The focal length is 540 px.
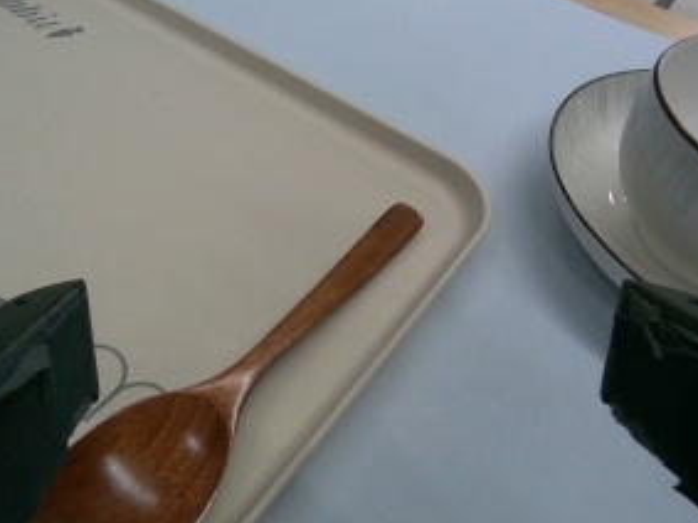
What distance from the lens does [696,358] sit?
0.251 ft

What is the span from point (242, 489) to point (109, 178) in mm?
146

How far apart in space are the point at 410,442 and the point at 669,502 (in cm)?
8.6

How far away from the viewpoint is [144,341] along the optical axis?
7.24 inches

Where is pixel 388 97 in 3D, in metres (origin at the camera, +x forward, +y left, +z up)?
(0.297, -0.021, 0.090)

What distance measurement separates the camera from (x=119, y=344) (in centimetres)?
18.2

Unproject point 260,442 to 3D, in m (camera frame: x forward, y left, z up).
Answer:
(0.168, 0.028, -0.058)

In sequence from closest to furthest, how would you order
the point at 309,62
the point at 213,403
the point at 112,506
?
1. the point at 112,506
2. the point at 213,403
3. the point at 309,62

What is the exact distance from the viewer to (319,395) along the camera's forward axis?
0.182 m

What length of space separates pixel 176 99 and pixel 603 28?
0.952ft

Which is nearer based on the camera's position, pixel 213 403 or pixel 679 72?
pixel 213 403

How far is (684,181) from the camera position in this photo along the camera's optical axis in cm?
18.6

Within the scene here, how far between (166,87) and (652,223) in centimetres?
22.9

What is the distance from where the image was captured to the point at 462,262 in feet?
0.763

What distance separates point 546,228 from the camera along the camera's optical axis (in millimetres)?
252

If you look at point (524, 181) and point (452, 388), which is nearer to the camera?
point (452, 388)

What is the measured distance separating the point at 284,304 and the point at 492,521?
0.328 feet

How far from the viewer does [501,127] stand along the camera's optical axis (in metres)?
0.294

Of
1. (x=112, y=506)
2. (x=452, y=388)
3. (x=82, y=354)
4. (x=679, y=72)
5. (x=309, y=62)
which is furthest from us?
(x=309, y=62)

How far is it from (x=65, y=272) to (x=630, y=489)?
0.699 ft

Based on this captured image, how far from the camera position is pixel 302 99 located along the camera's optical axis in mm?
276

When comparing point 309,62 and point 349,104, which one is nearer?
point 349,104

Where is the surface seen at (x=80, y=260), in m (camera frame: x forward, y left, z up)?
(0.201, 0.105, 0.001)
